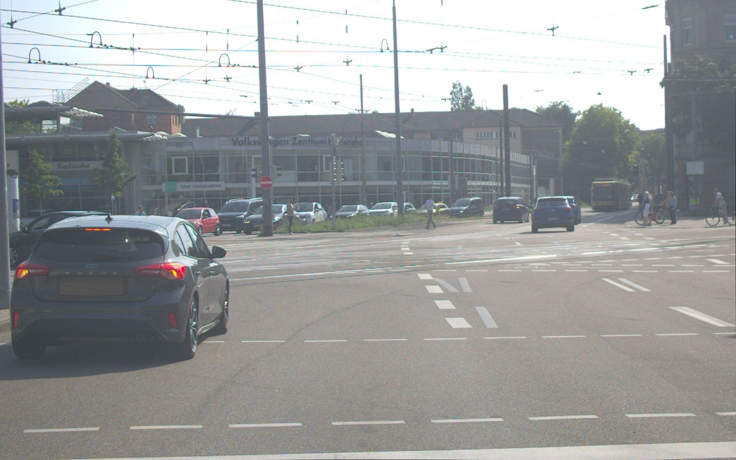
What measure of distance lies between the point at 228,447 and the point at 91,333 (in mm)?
3954

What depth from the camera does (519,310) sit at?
19212mm

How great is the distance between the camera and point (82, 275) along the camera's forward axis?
12.1 m

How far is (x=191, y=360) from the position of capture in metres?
12.6

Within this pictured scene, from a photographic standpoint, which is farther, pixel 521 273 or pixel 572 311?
pixel 521 273

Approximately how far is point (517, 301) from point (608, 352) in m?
6.80

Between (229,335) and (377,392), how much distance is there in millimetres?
4769

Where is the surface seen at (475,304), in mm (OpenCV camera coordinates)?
(1711, 1218, 20354)

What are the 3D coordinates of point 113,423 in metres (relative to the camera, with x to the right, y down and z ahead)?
(-1.78, 1.39, 9.27)

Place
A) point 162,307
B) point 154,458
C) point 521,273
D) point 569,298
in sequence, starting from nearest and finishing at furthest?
point 154,458
point 162,307
point 569,298
point 521,273

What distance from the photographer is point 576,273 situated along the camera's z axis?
26.5 meters

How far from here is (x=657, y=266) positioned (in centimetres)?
2866

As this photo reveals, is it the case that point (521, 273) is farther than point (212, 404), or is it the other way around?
point (521, 273)

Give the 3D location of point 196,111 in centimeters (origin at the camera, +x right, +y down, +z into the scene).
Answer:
(-776, -519, 6028)

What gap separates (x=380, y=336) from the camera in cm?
1568

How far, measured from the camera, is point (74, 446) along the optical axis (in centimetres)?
850

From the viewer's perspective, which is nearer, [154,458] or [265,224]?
[154,458]

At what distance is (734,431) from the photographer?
29.4 ft

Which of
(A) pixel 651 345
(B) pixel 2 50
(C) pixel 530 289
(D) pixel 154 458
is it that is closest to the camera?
(D) pixel 154 458

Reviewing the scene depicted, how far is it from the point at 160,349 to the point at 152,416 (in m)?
2.98

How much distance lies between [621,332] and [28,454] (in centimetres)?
948

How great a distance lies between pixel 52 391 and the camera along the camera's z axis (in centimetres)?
1088

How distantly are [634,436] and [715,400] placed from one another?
1.89 meters
